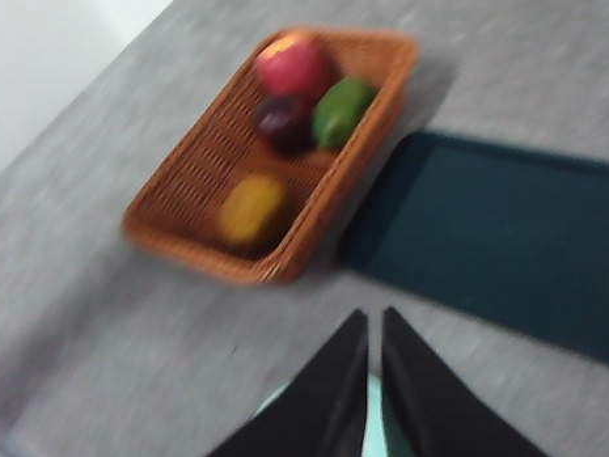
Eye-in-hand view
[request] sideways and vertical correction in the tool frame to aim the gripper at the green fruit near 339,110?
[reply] Left: 2.9 centimeters, down: 5.7 centimeters
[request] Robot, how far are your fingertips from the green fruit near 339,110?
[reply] Approx. 42.5 centimeters
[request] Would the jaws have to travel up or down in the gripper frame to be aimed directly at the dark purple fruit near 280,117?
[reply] Down
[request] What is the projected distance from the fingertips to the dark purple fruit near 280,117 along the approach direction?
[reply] Approx. 43.1 centimeters
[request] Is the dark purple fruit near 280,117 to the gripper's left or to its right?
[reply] Left
